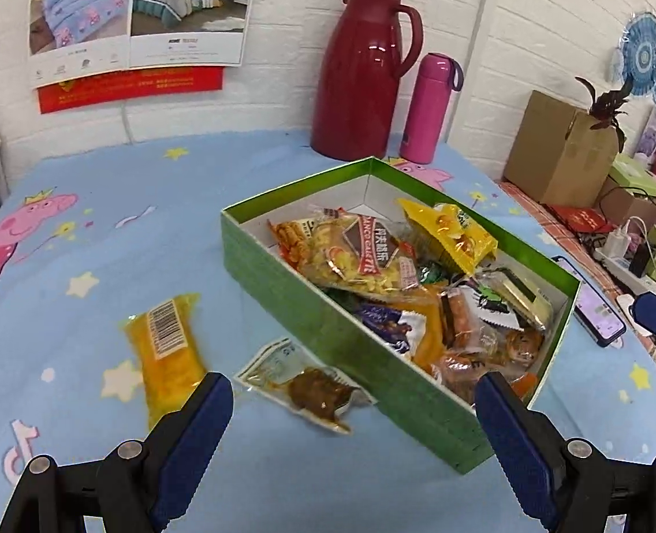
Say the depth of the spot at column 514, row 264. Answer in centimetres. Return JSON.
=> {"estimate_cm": 33.3}
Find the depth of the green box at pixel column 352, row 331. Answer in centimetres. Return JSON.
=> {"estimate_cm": 22.3}
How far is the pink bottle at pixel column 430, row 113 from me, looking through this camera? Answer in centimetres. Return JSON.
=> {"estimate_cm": 53.9}
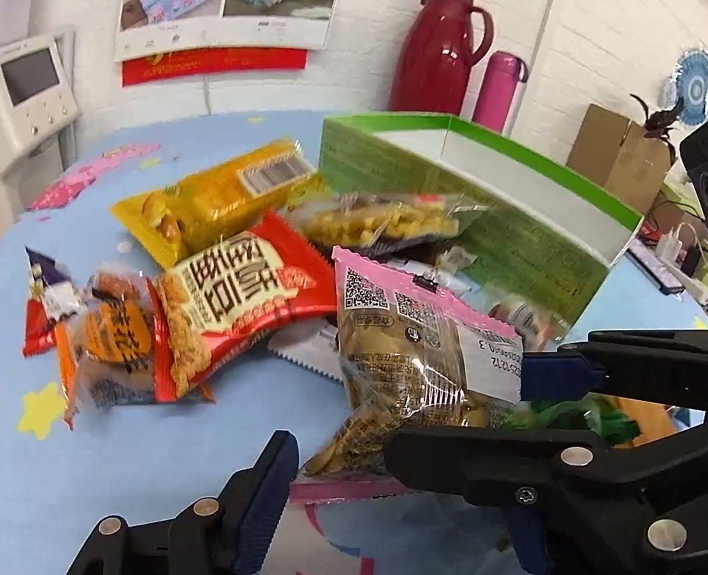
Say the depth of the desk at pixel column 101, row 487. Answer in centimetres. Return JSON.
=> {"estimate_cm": 11.1}
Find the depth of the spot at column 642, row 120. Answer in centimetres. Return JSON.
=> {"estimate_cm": 70.7}
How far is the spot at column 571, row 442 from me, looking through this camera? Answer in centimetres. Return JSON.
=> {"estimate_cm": 5.8}
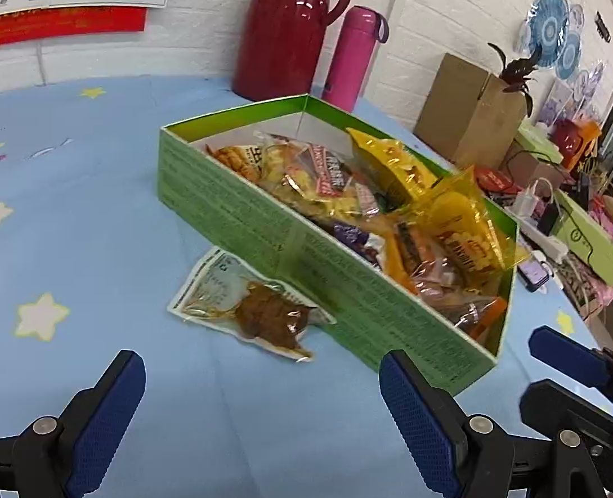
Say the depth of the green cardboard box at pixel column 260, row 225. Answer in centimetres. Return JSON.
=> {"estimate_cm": 22.0}
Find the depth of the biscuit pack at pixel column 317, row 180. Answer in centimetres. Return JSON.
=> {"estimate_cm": 24.7}
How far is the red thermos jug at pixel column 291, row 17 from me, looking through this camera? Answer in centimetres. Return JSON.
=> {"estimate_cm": 44.1}
